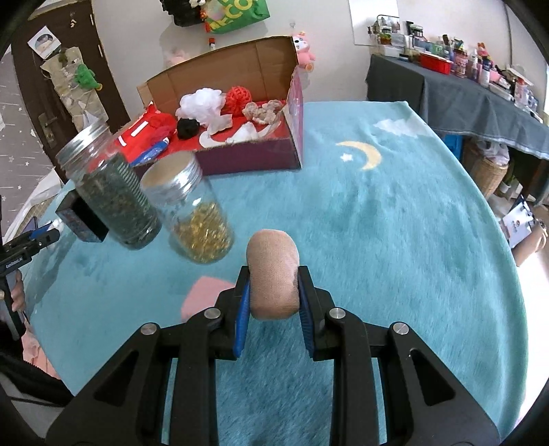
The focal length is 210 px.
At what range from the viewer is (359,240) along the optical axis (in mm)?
147

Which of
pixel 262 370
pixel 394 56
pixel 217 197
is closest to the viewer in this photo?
pixel 262 370

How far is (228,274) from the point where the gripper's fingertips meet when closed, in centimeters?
3.9

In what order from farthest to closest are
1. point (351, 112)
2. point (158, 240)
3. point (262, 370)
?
point (351, 112) > point (158, 240) > point (262, 370)

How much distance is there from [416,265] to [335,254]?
6.2 centimetres

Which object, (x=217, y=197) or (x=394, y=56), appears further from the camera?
(x=394, y=56)

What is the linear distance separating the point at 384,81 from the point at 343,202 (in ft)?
3.207

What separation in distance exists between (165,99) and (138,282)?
1.466 ft

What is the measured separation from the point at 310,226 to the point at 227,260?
0.070 m

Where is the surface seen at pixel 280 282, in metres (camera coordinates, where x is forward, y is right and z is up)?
(0.097, 0.004, -0.030)

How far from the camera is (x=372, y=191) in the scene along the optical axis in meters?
0.178

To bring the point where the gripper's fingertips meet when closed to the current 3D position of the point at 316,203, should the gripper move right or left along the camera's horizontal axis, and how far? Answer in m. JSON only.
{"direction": "right", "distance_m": 0.037}

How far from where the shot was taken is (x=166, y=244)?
183mm

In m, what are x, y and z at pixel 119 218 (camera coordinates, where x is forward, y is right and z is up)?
(0.157, -0.141, 0.000)

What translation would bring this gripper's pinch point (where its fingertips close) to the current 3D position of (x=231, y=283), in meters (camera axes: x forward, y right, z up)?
(0.015, -0.031, -0.009)

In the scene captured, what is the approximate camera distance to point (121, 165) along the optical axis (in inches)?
5.78

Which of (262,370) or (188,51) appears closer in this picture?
(262,370)

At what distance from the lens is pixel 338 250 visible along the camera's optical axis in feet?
0.478

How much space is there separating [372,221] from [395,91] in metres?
0.833

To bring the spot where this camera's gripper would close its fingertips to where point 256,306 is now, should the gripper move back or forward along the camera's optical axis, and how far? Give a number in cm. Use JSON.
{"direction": "back", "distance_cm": 3.5}

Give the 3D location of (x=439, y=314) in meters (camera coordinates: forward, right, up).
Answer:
(0.094, 0.107, -0.061)

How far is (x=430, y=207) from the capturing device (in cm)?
15.2

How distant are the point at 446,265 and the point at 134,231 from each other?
26.9 cm

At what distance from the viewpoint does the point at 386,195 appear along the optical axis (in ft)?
0.562

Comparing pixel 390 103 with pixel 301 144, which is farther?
pixel 390 103

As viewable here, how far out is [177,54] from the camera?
0.955 metres

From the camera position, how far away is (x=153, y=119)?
40.5 cm
